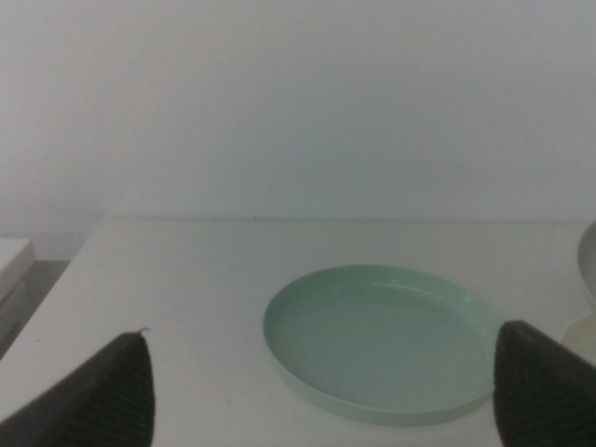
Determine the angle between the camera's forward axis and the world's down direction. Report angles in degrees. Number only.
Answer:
65
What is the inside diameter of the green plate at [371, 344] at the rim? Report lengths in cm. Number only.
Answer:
17.6
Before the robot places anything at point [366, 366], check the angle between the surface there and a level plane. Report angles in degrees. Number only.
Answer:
0
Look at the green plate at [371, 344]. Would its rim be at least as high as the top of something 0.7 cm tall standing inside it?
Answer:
Yes.
